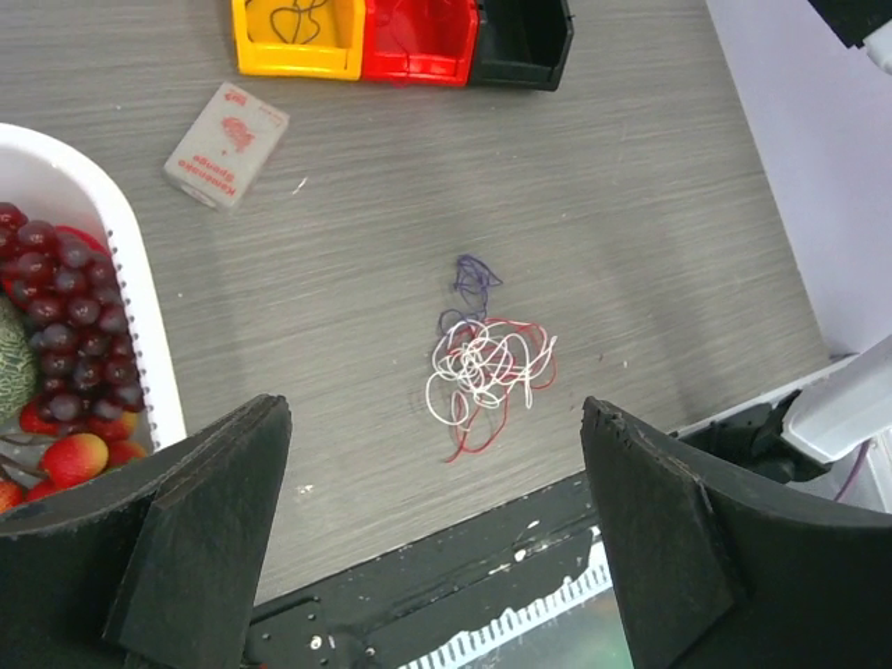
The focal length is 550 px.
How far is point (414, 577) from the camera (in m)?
0.527
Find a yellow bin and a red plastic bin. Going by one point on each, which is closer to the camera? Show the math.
Yellow bin: at (286, 38), depth ≈ 57.1 cm
Red plastic bin: at (420, 41), depth ≈ 63.0 cm
Depths: 57.1 < 63.0
Closer: yellow bin
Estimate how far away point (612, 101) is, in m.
0.722
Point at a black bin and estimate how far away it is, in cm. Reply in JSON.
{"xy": [524, 35], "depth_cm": 68.5}
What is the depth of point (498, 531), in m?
0.566
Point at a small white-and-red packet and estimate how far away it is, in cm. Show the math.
Position in the image: (233, 135)
Edge pixels: (193, 196), (258, 99)
Size in the image = sqrt((258 - 193)^2 + (196 - 99)^2) = 117 px
True size ≈ 11.4 cm
Depth = focal length * true size / size in the image = 550 * 11.4 / 117 = 53.6 cm
